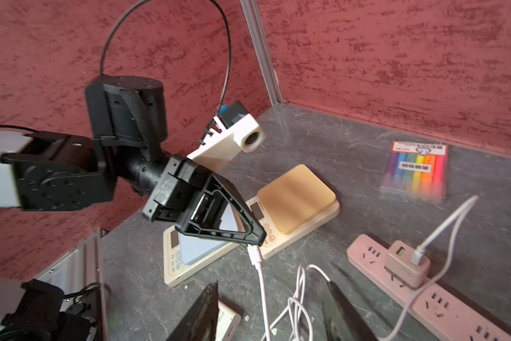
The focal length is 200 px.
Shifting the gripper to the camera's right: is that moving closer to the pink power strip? yes
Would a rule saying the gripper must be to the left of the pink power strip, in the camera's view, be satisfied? yes
